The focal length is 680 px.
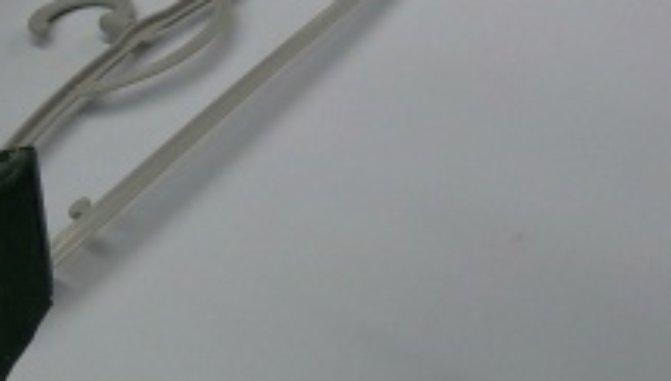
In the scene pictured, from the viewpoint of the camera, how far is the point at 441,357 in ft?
0.79

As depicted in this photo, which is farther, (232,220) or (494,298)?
(232,220)

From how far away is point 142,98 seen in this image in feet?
1.16

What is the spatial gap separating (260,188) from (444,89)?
10.8cm

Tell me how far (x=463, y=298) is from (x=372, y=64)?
14.9 cm

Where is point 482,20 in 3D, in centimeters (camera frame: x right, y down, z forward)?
(8.2, -9.6, 37.9)

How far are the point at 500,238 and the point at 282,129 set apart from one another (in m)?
0.12

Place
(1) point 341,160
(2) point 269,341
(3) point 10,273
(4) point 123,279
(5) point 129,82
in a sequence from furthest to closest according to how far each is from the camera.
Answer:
1. (5) point 129,82
2. (1) point 341,160
3. (4) point 123,279
4. (2) point 269,341
5. (3) point 10,273

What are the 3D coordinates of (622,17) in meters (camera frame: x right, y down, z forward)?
(0.156, -0.095, 0.370)

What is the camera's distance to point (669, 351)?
0.773 feet

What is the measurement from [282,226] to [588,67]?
0.18 metres

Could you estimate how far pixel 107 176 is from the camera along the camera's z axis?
1.026 ft

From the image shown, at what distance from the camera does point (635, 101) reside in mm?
322

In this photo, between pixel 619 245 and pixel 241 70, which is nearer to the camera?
pixel 619 245

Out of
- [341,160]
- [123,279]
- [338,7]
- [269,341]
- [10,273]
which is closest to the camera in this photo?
[10,273]

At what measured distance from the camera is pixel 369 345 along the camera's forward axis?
245 mm

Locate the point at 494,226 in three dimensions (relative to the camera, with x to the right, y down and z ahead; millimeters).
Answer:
(63, 14, 278)

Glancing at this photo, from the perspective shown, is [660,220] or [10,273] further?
[660,220]

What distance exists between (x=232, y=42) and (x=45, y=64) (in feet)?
0.36

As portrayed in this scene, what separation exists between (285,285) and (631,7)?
255 mm

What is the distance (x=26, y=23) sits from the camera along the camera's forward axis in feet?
1.36

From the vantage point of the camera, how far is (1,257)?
0.257ft

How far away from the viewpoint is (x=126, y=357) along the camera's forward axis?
0.25m
